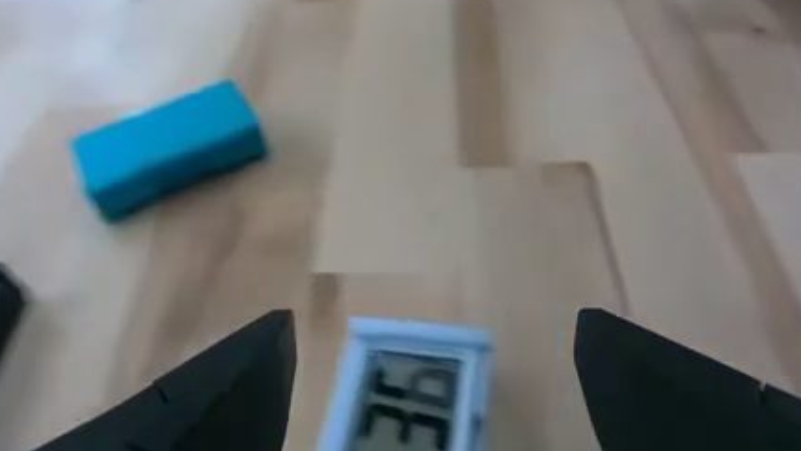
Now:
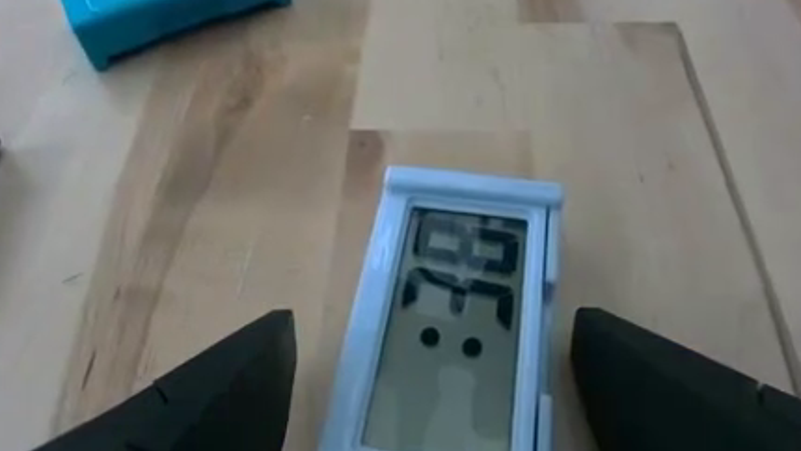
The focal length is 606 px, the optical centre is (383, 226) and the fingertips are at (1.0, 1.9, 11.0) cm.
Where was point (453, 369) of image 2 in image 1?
out of view
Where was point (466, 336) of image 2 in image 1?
out of view
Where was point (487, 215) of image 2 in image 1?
[430, 356]
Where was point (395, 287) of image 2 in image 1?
[355, 422]
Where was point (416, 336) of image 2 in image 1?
out of view
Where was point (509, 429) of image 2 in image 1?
out of view
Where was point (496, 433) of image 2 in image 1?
out of view
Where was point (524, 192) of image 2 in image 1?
[460, 337]
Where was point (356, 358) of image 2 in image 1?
out of view
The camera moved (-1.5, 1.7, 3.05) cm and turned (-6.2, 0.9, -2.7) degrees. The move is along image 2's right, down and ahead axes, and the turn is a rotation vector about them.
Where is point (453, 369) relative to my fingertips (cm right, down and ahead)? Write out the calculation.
Match in image 1: out of view, so can't triangulate
Depth ≈ 9.6 cm
Right of the camera = (x − centre x) × depth ÷ focal length = (453 − 383) × 9.6 ÷ 606 = 1.1 cm
Down from the camera = (y − centre y) × depth ÷ focal length = (369 − 226) × 9.6 ÷ 606 = 2.3 cm
Offset = (right, down, depth) − fingertips = (1.1, 2.3, 9.6) − (1.0, 1.9, 11.0) = (0.1, 0.4, -1.4) cm
Would the fingertips close on that exact spot? yes
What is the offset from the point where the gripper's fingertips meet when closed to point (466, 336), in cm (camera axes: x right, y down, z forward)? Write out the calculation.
Match in image 1: out of view, so can't triangulate
Depth ≈ 9.9 cm
Right of the camera = (x − centre x) × depth ÷ focal length = (466 − 383) × 9.9 ÷ 606 = 1.4 cm
Down from the camera = (y − centre y) × depth ÷ focal length = (336 − 226) × 9.9 ÷ 606 = 1.8 cm
Offset = (right, down, depth) − fingertips = (1.4, 1.8, 9.9) − (1.0, 1.9, 11.0) = (0.4, -0.1, -1.1) cm
Would the fingertips close on that exact spot? yes
